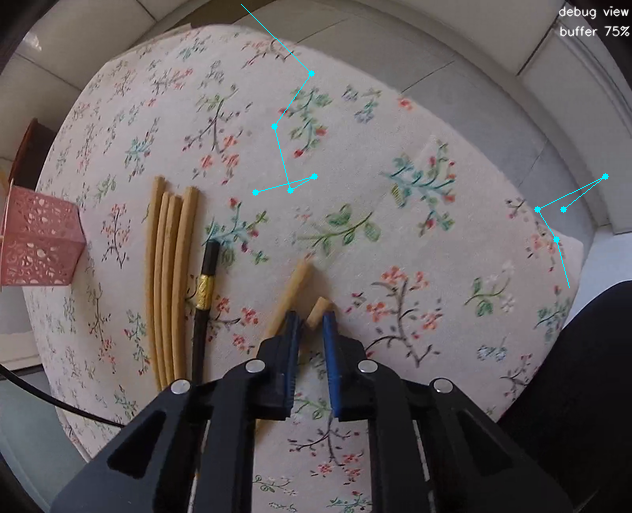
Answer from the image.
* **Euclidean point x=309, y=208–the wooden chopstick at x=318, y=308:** 52 mm
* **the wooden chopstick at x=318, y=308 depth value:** 122 mm
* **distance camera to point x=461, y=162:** 115 mm
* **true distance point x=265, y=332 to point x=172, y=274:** 71 mm
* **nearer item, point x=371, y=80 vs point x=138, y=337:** point x=371, y=80
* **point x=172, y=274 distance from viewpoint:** 138 mm
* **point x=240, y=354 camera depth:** 132 mm
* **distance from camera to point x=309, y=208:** 128 mm
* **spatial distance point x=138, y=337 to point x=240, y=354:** 93 mm
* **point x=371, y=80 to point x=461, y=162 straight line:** 79 mm
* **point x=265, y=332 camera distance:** 129 mm
